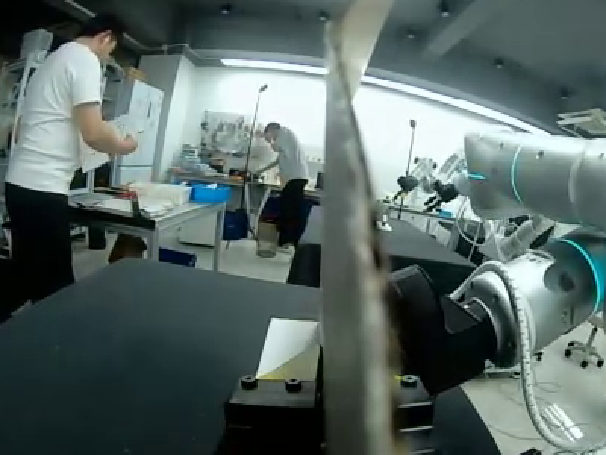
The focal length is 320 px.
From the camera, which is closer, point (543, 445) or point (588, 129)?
point (543, 445)

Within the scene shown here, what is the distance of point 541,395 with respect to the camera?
1290 millimetres

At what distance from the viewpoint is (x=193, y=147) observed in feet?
14.675

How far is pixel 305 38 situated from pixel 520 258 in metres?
4.416

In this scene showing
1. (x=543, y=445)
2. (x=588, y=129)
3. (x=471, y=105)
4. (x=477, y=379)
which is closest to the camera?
(x=543, y=445)

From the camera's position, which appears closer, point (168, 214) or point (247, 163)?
point (168, 214)

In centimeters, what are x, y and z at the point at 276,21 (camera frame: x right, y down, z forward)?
(-42.2, -285.6, 377.4)

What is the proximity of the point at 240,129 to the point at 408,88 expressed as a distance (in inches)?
98.94

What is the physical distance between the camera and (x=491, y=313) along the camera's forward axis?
0.780 ft

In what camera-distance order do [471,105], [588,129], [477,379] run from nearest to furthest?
[477,379] < [588,129] < [471,105]

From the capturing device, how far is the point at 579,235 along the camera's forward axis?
0.821 feet

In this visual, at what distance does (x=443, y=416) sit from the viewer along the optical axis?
0.317 m

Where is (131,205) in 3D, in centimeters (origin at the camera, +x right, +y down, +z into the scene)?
(-78.5, -10.4, 130.3)

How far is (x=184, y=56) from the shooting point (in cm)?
380.5

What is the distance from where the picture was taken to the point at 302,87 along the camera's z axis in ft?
14.451

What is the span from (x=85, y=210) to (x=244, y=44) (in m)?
3.622

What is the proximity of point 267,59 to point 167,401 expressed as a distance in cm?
444.7

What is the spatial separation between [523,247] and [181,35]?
4.788 m

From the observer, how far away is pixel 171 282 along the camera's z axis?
0.629m

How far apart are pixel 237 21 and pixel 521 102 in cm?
439.2

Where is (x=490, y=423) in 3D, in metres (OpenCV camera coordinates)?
(0.881, 0.945, 1.122)

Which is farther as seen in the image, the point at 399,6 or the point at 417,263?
the point at 399,6

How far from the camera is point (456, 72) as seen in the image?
376.5cm
